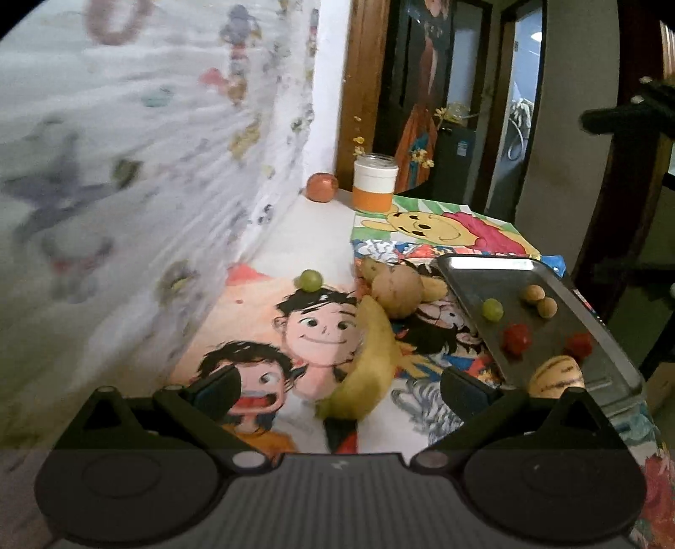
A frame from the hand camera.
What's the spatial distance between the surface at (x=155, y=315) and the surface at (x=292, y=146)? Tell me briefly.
31.4cm

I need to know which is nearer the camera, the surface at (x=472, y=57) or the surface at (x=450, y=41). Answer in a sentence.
That's the surface at (x=450, y=41).

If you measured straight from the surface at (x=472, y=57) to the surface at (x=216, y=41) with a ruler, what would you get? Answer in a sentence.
My estimate is 266.7cm.

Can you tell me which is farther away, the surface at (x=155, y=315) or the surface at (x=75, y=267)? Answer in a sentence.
My answer is the surface at (x=155, y=315).

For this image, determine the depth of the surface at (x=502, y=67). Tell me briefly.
Around 171.7cm.

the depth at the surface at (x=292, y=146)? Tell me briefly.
Estimated at 38.1cm.

